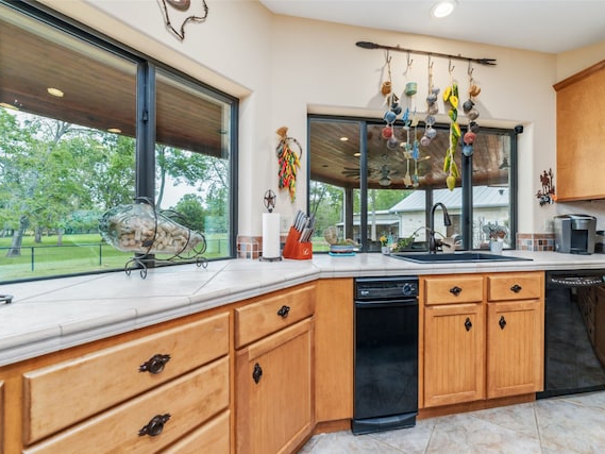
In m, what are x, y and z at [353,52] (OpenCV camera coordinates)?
(0.38, -1.28, 2.20)

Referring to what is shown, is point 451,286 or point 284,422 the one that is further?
point 451,286

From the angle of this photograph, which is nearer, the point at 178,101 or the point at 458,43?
the point at 178,101

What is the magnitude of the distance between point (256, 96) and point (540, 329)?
7.63 feet

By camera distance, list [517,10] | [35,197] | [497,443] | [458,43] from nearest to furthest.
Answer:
[35,197]
[497,443]
[517,10]
[458,43]

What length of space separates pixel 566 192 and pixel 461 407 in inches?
75.1

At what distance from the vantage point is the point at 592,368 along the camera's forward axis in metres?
1.89

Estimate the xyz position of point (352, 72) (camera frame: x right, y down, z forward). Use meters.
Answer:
(0.37, -1.14, 2.21)

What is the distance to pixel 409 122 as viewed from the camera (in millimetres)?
2338

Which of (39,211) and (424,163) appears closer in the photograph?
(39,211)

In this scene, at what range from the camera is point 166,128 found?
1688 millimetres

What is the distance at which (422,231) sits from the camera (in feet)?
8.19

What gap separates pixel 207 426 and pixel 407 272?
1.18m

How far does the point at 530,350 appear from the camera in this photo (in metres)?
1.81

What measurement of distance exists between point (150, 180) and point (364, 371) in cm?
151

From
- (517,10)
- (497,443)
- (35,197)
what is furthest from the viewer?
(517,10)

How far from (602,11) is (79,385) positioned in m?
3.39

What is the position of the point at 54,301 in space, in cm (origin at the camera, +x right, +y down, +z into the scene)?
(-72, 22, 89)

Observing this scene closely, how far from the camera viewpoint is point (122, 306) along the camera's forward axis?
82 cm

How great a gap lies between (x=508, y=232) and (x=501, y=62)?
4.68 ft

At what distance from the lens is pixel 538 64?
247cm

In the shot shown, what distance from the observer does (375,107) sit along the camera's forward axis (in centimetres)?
225

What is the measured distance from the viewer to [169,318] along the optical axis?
87 cm
